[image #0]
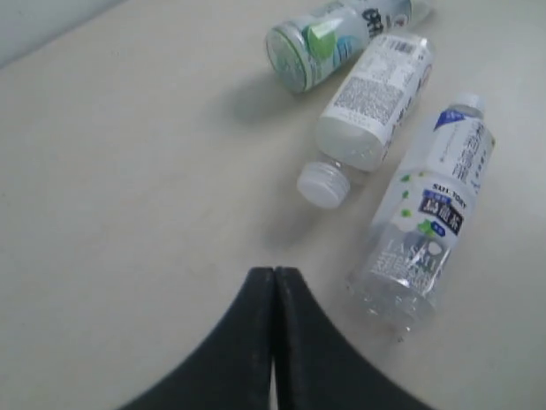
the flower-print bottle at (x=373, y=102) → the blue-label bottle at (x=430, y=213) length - 4 inches
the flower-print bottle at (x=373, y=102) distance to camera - 14 inches
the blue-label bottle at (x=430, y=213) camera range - 12 inches
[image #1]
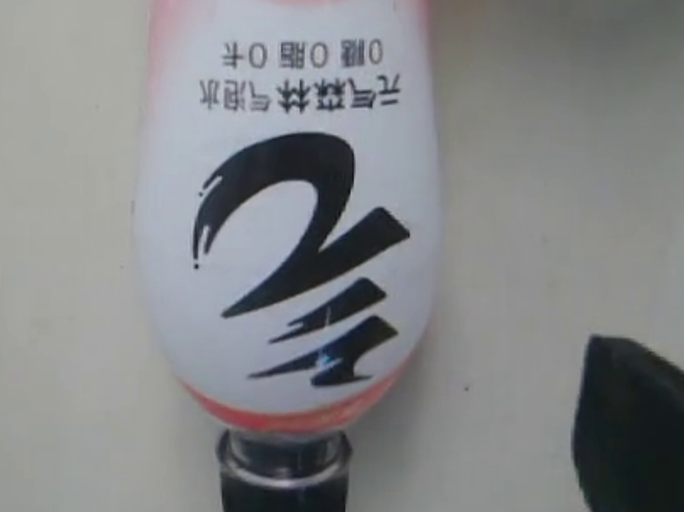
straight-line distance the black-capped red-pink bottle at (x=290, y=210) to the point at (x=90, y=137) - 4 inches
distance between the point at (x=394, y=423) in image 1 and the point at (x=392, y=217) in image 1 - 4 inches
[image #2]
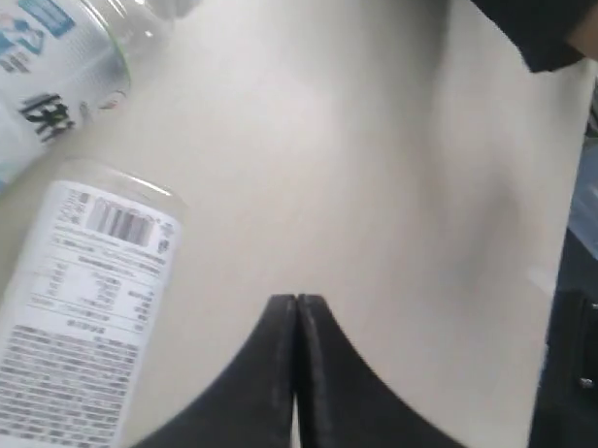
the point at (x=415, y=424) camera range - 3 inches
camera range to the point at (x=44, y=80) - 8 inches
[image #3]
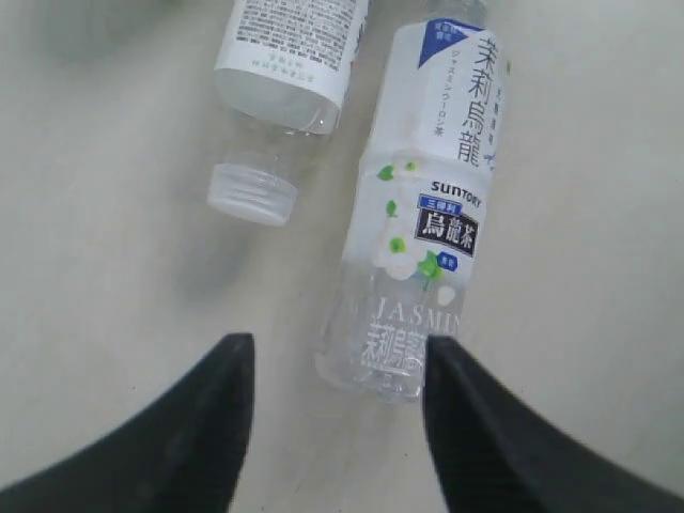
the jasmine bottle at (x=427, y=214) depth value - 9 inches
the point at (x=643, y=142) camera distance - 12 inches
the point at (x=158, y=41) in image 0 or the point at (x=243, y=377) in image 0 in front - The point at (x=243, y=377) in image 0
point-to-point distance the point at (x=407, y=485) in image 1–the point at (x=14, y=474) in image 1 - 6 inches
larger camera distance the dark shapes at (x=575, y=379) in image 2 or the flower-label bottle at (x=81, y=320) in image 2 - The dark shapes
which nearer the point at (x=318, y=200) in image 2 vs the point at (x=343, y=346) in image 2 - The point at (x=343, y=346) in image 2
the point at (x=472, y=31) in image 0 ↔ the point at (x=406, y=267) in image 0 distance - 13 inches
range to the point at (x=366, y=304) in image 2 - 13 inches
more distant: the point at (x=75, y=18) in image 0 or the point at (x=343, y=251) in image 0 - The point at (x=75, y=18) in image 0
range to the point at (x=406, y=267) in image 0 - 11 inches
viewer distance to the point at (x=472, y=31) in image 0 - 19 inches
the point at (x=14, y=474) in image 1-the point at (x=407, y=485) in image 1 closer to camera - The point at (x=407, y=485) in image 1
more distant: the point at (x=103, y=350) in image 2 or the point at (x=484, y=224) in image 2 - The point at (x=484, y=224) in image 2
